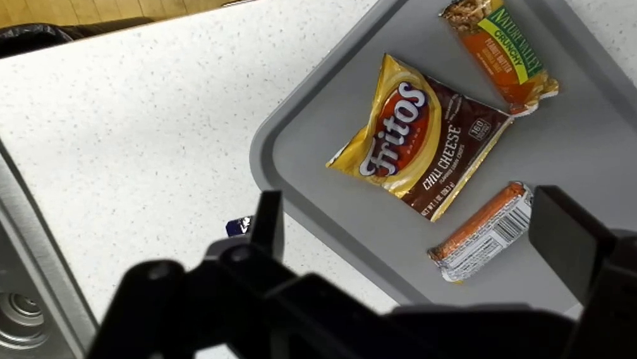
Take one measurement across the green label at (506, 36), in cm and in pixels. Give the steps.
Actual size ≈ 6.5 cm
Edges: (490, 13), (533, 75)
Size in the image = √((533 − 490)² + (75 − 13)²) = 75 px
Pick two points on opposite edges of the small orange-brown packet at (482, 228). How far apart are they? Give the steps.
Actual size ≈ 4.2 cm
Edges: (472, 216), (500, 250)
Size in the image = √((500 − 472)² + (250 − 216)²) = 44 px
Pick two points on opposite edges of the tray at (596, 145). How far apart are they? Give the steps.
Actual size ≈ 30.4 cm
Edges: (382, 288), (607, 54)
Size in the image = √((607 − 382)² + (288 − 54)²) = 325 px
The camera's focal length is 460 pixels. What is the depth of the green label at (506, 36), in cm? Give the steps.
Distance = focal length × actual size / size in the image = 460 × 6.5 / 75 = 39.9 cm
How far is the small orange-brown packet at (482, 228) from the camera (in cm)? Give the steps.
Distance = focal length × actual size / size in the image = 460 × 4.2 / 44 = 43.9 cm
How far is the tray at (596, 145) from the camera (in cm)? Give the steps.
Distance = focal length × actual size / size in the image = 460 × 30.4 / 325 = 43.0 cm
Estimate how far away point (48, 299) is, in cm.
52.0
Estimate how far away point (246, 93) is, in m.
0.43
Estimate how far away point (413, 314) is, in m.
0.09
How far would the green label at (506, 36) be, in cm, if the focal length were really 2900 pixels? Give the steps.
Distance = focal length × actual size / size in the image = 2900 × 6.5 / 75 = 251.3 cm
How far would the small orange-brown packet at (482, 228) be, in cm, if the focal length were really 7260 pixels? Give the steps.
Distance = focal length × actual size / size in the image = 7260 × 4.2 / 44 = 693.0 cm
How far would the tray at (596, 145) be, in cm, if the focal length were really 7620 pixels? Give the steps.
Distance = focal length × actual size / size in the image = 7620 × 30.4 / 325 = 712.8 cm
